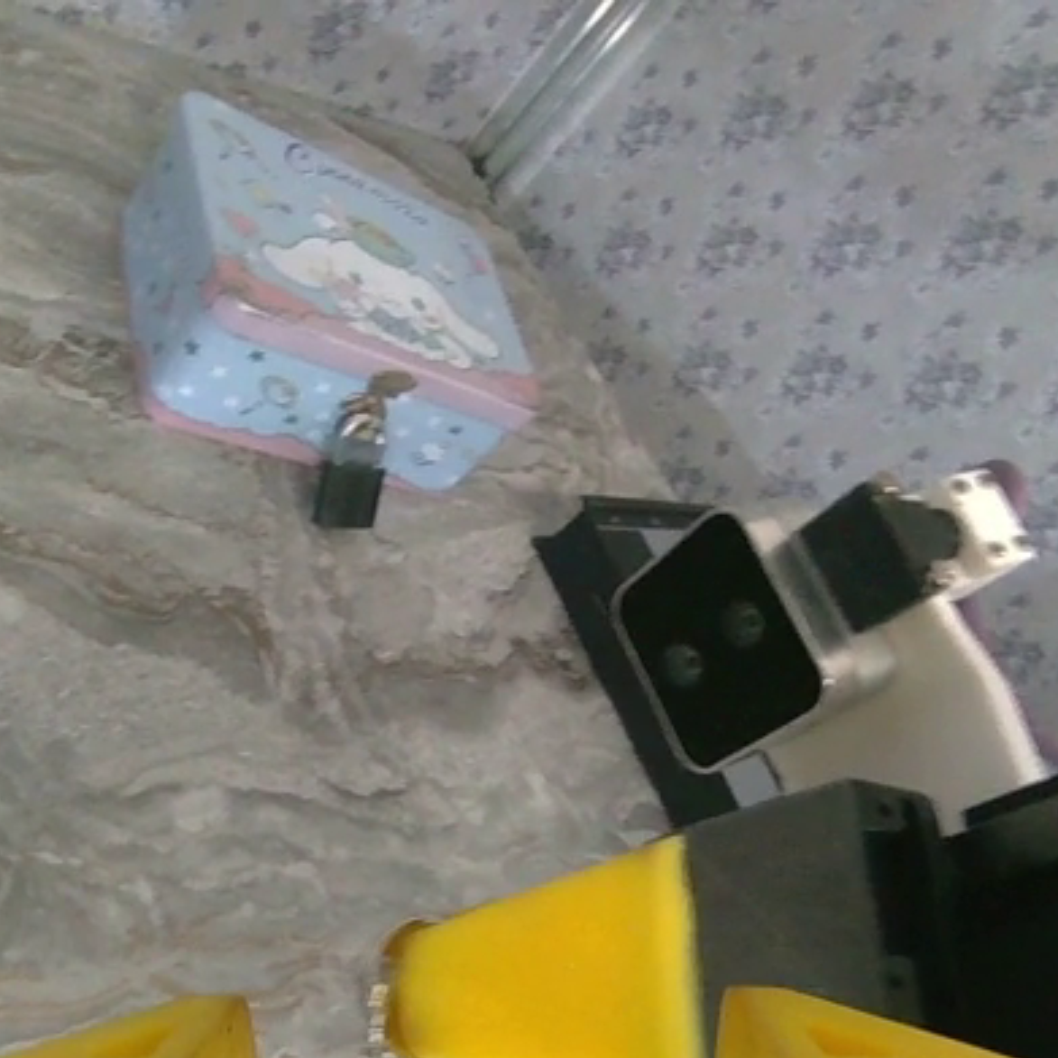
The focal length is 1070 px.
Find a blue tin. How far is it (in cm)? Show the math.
Position in the image: (320, 285)
Edges: (122, 230), (532, 414)
Apparent span = sqrt((532 - 122)**2 + (414 - 230)**2) = 449 px
True span ~ 19.9 cm
Distance from the camera = focal length * true span / apparent span = 1070 * 19.9 / 449 = 47.4 cm
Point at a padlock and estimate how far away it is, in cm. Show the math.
Position in the image: (350, 488)
Edges: (335, 529), (382, 371)
Apparent span = sqrt((382 - 335)**2 + (529 - 371)**2) = 165 px
True span ~ 7.2 cm
Distance from the camera = focal length * true span / apparent span = 1070 * 7.2 / 165 = 46.7 cm
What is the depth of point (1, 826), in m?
0.31
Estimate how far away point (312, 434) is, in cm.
47.2
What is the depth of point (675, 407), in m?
0.81
